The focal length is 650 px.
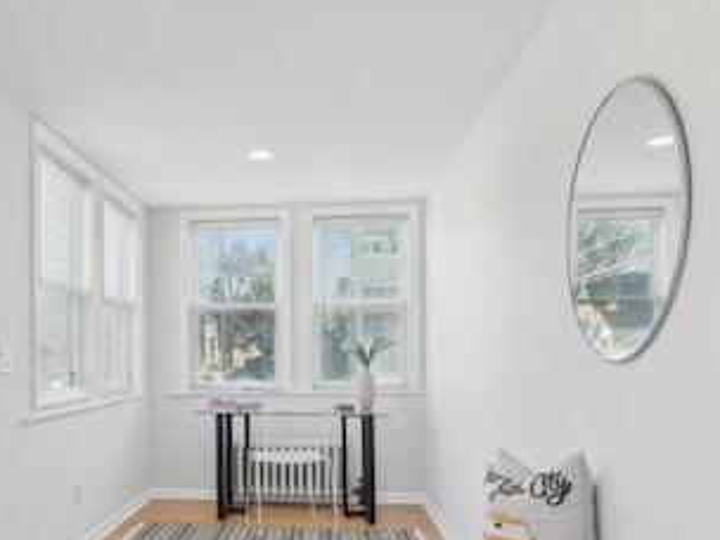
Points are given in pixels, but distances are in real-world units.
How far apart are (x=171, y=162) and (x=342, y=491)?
8.89 ft

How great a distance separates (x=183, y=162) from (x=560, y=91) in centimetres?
243

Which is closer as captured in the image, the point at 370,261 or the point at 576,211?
the point at 576,211

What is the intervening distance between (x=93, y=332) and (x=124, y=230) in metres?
1.14

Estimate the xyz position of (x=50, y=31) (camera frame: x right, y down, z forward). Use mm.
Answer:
(-1157, -884, 2362)

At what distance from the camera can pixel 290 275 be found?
526cm

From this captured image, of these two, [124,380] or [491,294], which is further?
[124,380]

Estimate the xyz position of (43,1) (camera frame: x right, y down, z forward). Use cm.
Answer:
(-108, -91, 217)

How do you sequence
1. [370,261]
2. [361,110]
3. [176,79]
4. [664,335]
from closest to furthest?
[664,335] < [176,79] < [361,110] < [370,261]

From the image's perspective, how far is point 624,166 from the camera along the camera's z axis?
1.88 m

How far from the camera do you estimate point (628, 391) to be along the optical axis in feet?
5.92

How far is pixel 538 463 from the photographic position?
2.42m

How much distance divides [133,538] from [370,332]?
97.3 inches

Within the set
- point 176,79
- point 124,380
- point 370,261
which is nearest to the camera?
point 176,79

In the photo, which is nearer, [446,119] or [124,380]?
[446,119]

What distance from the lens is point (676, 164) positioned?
1.63 metres

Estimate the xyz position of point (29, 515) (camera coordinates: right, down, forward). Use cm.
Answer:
(-159, 118, 281)

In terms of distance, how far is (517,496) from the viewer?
200cm

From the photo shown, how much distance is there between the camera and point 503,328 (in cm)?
301

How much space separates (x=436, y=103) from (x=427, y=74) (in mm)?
353

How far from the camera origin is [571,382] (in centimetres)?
218

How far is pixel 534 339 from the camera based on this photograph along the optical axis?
8.45 feet

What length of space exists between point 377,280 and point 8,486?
338cm
